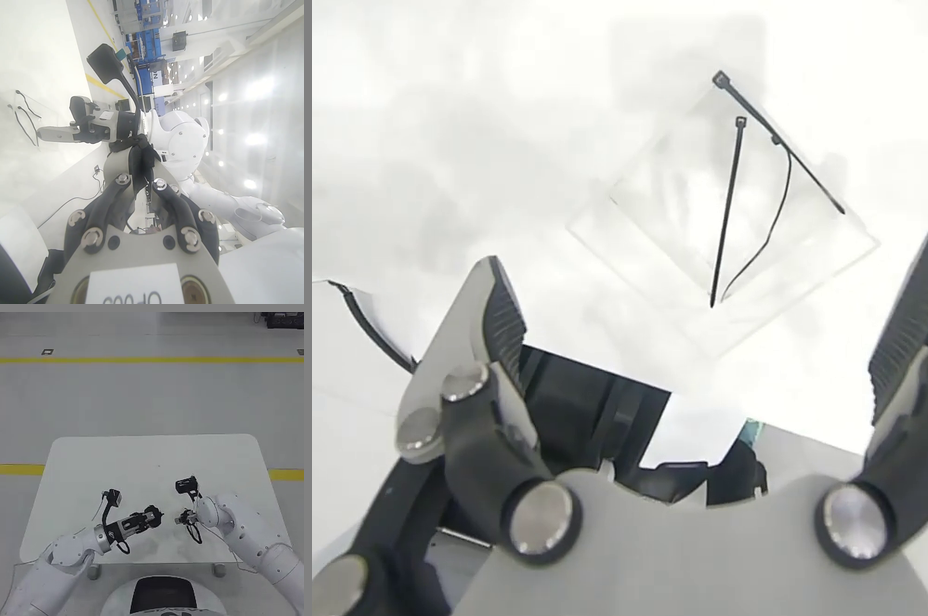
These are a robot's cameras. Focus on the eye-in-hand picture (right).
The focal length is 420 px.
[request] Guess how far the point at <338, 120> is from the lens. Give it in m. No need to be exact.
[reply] 0.23 metres
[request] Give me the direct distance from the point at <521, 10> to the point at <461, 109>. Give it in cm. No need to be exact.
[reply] 6 centimetres
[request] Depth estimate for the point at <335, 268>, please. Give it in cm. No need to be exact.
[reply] 28 centimetres
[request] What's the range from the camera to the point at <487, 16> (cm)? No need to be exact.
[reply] 18 centimetres
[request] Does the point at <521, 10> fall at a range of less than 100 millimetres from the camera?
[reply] No
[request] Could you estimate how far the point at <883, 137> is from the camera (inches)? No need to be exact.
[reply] 6 inches
